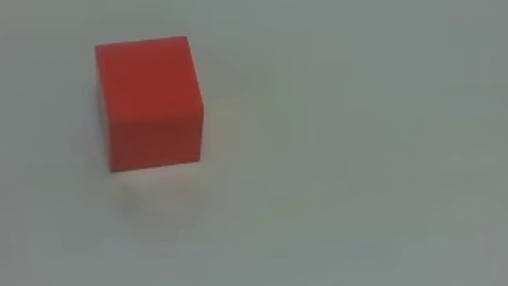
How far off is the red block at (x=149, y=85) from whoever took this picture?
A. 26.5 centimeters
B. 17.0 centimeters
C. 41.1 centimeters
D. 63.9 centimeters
C. 41.1 centimeters
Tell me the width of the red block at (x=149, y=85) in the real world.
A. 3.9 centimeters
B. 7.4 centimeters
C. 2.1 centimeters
A. 3.9 centimeters
